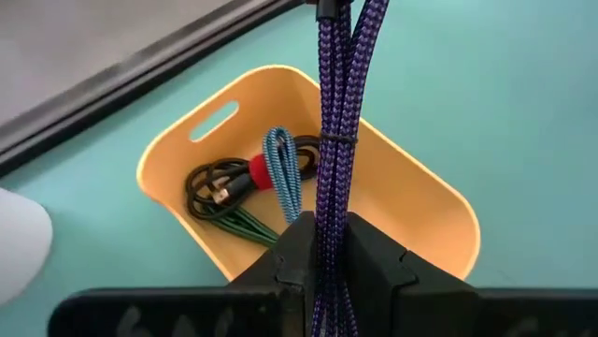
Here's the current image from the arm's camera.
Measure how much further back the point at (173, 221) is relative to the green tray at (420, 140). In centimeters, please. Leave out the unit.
Not in view

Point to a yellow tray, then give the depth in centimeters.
(439, 202), 20.5 cm

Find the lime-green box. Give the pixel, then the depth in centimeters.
Not visible

